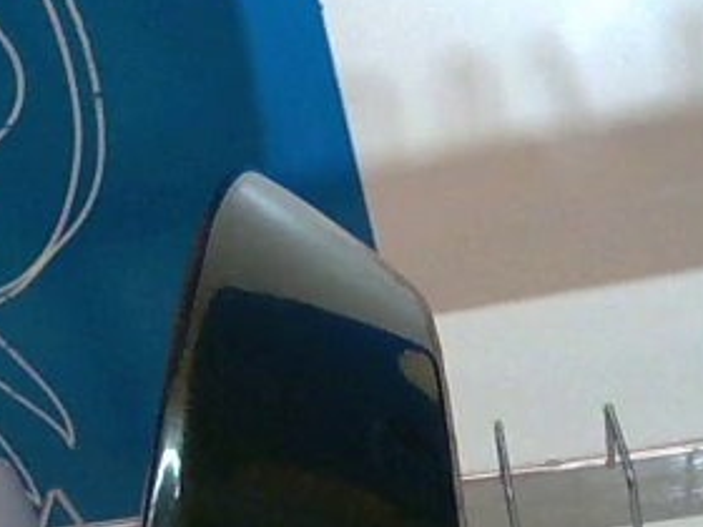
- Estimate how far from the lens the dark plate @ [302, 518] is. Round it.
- I'd estimate 8 cm.
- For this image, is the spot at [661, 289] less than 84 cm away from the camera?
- yes
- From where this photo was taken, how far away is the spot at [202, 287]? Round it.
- About 8 cm.
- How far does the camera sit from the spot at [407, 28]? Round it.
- About 29 cm from the camera.
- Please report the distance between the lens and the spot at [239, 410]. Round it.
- Approximately 8 cm.
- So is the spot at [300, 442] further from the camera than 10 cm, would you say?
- no
